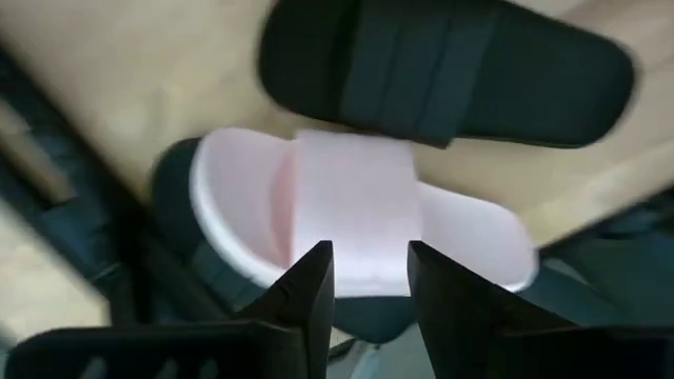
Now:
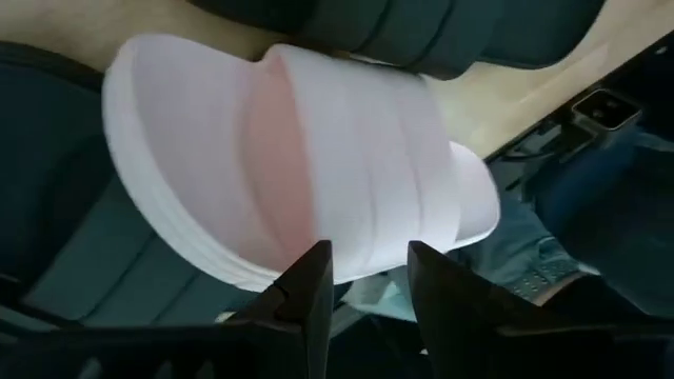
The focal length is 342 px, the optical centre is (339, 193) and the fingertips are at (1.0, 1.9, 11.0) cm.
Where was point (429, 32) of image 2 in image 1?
[415, 110]
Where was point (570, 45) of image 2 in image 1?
[603, 129]
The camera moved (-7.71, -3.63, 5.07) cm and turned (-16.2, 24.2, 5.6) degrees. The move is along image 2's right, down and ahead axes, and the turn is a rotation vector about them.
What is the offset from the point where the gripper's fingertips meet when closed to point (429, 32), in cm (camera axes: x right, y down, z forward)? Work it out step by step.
In image 1: (415, 110)
Lens distortion: small
With the camera's turn undone = (415, 110) rotated by (16.2, -24.2, -5.6) degrees = (253, -5)
Parallax in x = 253 - 429 = -176 px
Pixels from centre = 253 - 339 = -86 px
Depth = (focal length * move right - pixels from centre * move ahead) / parallax = (342 * (-7.71) - (-86) * 5.07) / (-176) = (-2636.82 - (-436.02)) / (-176) = -2200.8 / (-176) = 12.5 cm
Right of the camera = (x - centre x) * depth / focal length = (429 - 339) * 12.5 / 342 = 3.3 cm
Down from the camera = (y - centre y) * depth / focal length = (32 - 193) * 12.5 / 342 = -5.9 cm
Offset = (right, down, depth) - fingertips = (3.3, -5.9, 12.5) - (1.0, 1.9, 11.0) = (2.3, -7.8, 1.5) cm
Would the fingertips close on that exact spot? no
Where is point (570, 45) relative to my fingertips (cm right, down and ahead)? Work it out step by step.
In image 1: (603, 129)
Lens distortion: small
With the camera's turn undone = (603, 129) rotated by (16.2, -24.2, -5.6) degrees = (424, 26)
Parallax in x = 424 - 570 = -146 px
Pixels from centre = 424 - 339 = 85 px
Depth = (focal length * move right - pixels from centre * move ahead) / parallax = (342 * (-7.71) - 85 * 5.07) / (-146) = (-2636.82 - 430.95) / (-146) = -3067.77 / (-146) = 21.0 cm
Right of the camera ≈ 14.4 cm
Down from the camera ≈ -9.2 cm
Offset = (right, down, depth) - fingertips = (14.4, -9.2, 21.0) - (1.0, 1.9, 11.0) = (13.4, -11.1, 10.0) cm
Would the fingertips close on that exact spot? no
